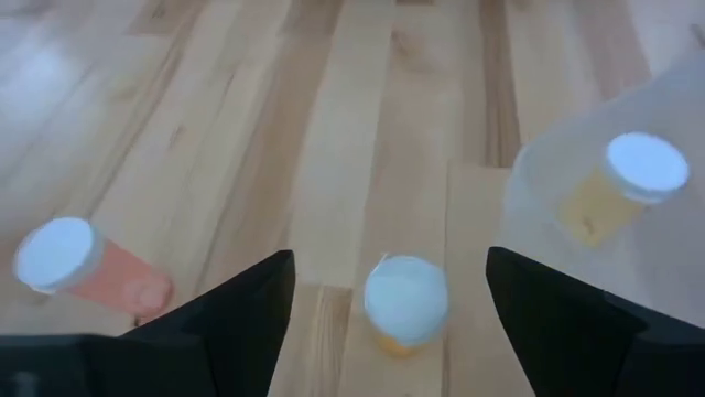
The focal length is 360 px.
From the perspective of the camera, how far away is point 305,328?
166mm

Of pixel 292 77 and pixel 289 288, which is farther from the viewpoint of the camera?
pixel 292 77

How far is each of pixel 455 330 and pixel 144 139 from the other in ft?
0.72

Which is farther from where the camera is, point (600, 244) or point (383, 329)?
point (600, 244)

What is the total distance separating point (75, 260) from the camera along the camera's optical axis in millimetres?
123

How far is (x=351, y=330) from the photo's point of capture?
165 millimetres

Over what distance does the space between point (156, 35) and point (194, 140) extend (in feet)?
0.42

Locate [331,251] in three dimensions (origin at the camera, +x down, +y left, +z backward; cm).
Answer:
(2.6, 1.3, -18.5)

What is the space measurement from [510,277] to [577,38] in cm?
24.9

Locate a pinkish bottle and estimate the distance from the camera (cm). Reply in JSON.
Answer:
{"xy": [82, 266], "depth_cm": 12.3}

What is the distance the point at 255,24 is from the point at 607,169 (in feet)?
0.89

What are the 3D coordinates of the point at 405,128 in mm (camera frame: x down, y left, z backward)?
(-46, -31, -223)

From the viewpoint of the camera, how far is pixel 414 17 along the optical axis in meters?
0.28

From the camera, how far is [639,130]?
0.21 m

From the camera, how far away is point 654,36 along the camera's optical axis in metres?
0.25

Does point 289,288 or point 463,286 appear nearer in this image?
point 289,288

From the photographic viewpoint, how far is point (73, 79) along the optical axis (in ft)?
0.88

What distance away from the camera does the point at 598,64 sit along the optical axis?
0.24 m

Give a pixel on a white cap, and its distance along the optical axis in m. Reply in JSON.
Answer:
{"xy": [407, 300], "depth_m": 0.109}
